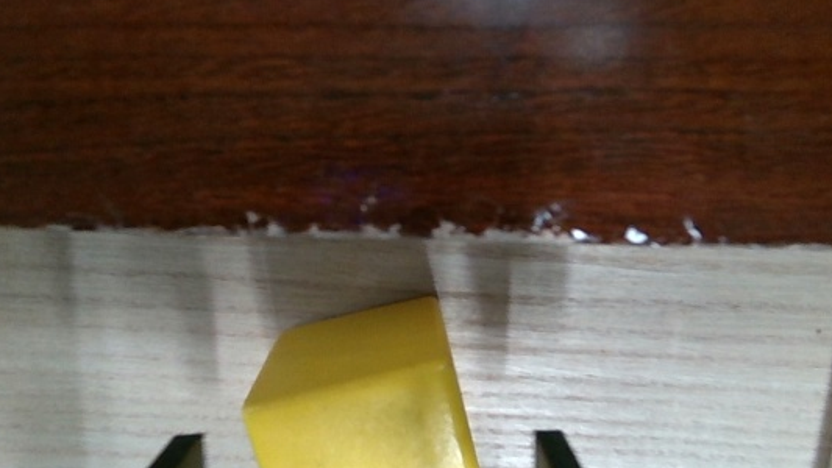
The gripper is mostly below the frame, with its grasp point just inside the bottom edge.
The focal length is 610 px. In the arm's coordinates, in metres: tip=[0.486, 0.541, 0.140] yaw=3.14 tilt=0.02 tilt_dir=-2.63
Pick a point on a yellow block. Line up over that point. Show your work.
Yellow block: at (369, 437)
Spot straight below the gripper: (369, 446)
Offset right in the picture ≈ 0.002 m
Offset up in the picture ≈ 0.016 m
Picture right, in the arm's axes = (cos(yaw), sin(yaw)) = (cos(3.14), sin(3.14)) = (-1.000, 0.002)
Picture up, in the arm's axes = (-sin(yaw), cos(yaw)) = (-0.002, -1.000)
Move = offset right × picture right + offset up × picture up = 0.002 × (-1.000, 0.002) + 0.016 × (-0.002, -1.000) = (-0.002, -0.016) m
Target = tip + move = (0.486, 0.541) + (-0.002, -0.016) = (0.484, 0.525) m
Distance to move = √((-0.002)² + (-0.016)²) = 0.016 m
Lined up before the move (within 0.02 m)? 0.016 < 0.02, so yes
